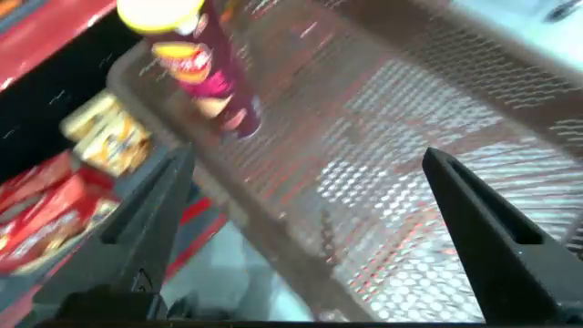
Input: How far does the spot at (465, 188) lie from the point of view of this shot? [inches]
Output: Roughly 3.8 inches.
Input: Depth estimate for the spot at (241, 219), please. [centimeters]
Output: Roughly 30.5 centimeters.
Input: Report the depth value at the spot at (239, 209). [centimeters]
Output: Roughly 30.9 centimeters.
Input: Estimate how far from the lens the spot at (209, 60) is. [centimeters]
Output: Roughly 27.3 centimeters.
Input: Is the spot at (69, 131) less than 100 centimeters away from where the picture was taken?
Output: Yes.
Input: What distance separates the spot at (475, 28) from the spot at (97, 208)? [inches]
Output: Roughly 30.3 inches.
